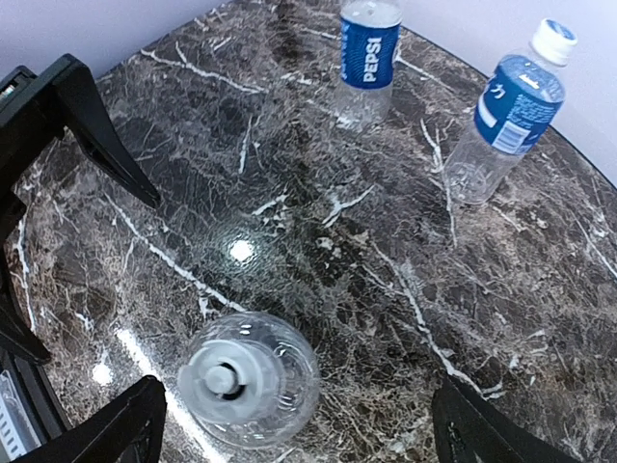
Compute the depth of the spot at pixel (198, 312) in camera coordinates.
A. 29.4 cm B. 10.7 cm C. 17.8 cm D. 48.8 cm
A
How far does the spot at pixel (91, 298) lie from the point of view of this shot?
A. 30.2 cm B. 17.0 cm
A
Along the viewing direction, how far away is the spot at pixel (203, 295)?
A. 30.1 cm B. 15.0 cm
A
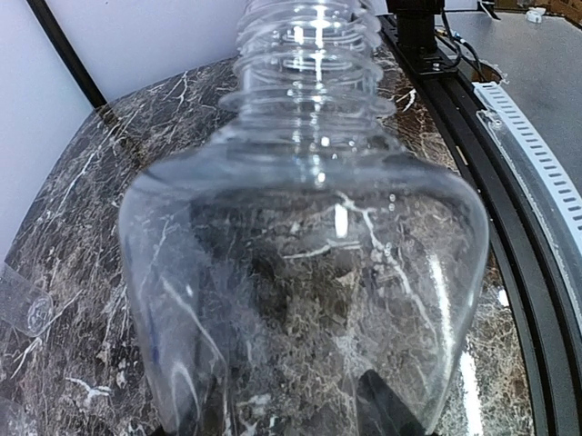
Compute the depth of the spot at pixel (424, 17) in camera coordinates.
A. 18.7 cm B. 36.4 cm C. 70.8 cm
B
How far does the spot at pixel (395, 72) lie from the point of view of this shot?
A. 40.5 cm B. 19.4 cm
A
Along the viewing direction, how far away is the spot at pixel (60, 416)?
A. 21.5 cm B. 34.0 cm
A
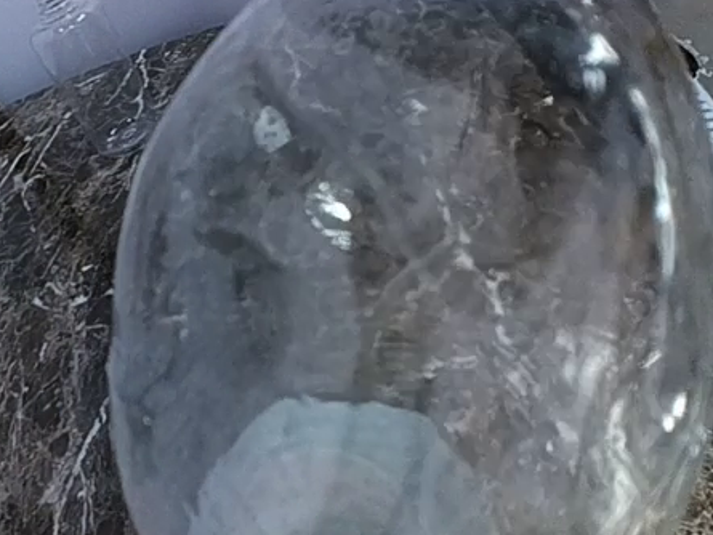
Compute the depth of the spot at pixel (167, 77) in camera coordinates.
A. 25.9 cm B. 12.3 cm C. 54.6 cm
C
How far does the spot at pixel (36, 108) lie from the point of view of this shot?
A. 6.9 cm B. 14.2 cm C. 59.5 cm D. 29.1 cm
C
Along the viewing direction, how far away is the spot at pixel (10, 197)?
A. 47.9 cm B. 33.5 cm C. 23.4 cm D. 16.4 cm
A
